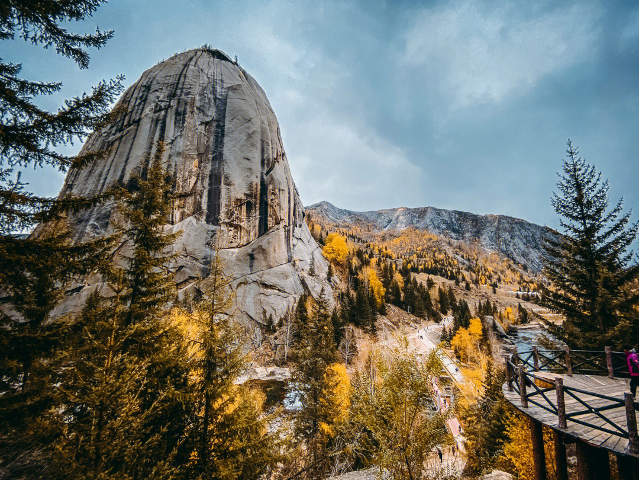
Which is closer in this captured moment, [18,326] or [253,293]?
[18,326]

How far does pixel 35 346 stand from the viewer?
5.42 m

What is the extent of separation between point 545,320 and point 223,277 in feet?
50.7

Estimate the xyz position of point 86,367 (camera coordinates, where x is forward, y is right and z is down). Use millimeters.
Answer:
(5727, -5507, 3016)

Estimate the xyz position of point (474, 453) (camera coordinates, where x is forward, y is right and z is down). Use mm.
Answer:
(15617, 10018, 13758)

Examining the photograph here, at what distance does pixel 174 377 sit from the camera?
7.00 m

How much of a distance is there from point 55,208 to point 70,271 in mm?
1313

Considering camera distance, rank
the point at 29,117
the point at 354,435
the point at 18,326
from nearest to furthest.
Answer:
the point at 29,117 → the point at 18,326 → the point at 354,435

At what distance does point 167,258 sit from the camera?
8336 mm

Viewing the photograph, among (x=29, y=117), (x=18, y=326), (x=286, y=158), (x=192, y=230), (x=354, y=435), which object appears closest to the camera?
(x=29, y=117)

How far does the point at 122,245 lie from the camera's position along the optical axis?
3738 centimetres

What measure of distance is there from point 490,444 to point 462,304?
181 feet

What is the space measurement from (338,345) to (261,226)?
2684 cm

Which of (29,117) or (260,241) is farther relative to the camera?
(260,241)

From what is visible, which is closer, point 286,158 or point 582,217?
point 582,217

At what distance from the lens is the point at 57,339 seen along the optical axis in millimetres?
5680

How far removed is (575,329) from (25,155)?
20505 mm

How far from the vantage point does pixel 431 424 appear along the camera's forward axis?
25.0 ft

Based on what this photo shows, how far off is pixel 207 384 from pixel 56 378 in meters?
3.45

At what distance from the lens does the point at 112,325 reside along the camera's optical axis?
573 cm

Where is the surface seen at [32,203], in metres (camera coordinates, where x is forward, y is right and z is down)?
(4.57, -5.41, -0.69)

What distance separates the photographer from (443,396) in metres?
14.6

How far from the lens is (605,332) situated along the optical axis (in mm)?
10820
